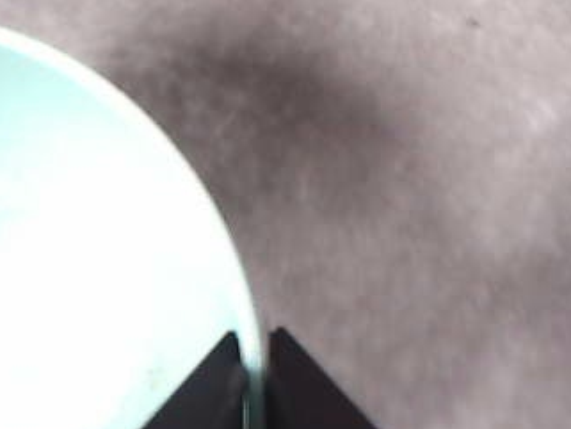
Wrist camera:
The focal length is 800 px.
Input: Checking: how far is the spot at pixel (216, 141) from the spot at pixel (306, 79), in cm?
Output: 2.6 cm
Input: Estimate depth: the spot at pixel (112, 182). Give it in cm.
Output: 15.4 cm
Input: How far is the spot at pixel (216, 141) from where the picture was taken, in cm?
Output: 19.2 cm
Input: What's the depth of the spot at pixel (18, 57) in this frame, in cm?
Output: 12.1 cm
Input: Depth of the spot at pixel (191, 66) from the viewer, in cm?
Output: 19.5 cm
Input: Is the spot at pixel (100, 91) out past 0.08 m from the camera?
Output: Yes
